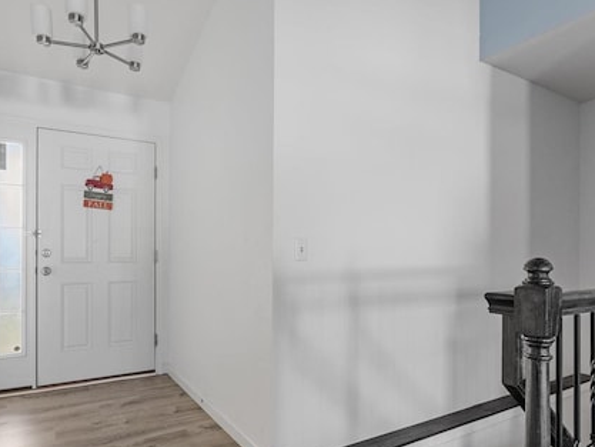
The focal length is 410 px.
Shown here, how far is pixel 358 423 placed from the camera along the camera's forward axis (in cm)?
229

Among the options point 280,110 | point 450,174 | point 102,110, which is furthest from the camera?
point 102,110

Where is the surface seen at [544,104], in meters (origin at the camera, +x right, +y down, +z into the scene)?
(2.00, -0.96, 3.64)

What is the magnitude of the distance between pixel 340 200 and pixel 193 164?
1349 mm

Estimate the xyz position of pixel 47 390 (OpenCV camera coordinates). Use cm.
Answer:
(-195, 130, 296)

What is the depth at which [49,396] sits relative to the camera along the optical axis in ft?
9.33

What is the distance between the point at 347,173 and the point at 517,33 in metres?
1.60

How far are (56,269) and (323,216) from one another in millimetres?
2293

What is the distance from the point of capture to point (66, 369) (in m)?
3.09

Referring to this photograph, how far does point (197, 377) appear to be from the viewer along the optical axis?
2.87 meters

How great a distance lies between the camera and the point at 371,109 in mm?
2460

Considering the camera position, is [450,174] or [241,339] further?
[450,174]

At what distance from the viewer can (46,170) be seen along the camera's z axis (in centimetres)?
312

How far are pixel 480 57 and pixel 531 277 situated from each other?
2460mm

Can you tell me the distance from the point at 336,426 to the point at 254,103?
1808 millimetres

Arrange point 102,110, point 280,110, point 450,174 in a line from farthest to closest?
point 102,110, point 450,174, point 280,110

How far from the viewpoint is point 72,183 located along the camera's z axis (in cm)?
322

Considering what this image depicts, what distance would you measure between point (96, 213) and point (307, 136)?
6.89 feet

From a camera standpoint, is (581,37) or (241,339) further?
(581,37)

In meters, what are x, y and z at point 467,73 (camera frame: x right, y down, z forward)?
(1.15, -1.02, 3.01)

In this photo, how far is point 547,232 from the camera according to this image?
3.61 metres

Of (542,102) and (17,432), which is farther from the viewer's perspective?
(542,102)

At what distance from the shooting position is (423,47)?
275 cm
